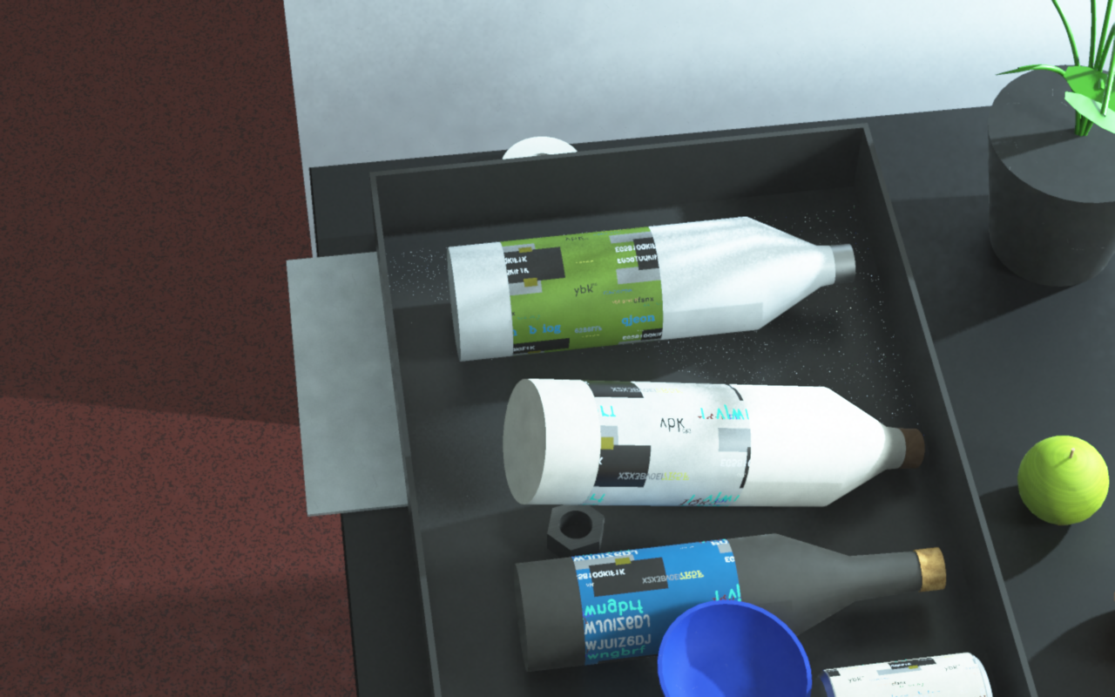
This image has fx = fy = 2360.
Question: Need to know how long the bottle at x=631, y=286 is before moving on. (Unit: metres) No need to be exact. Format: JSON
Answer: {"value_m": 0.3}

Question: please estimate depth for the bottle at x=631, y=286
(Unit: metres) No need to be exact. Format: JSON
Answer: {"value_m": 1.8}

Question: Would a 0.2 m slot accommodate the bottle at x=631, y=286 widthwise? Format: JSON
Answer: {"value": true}

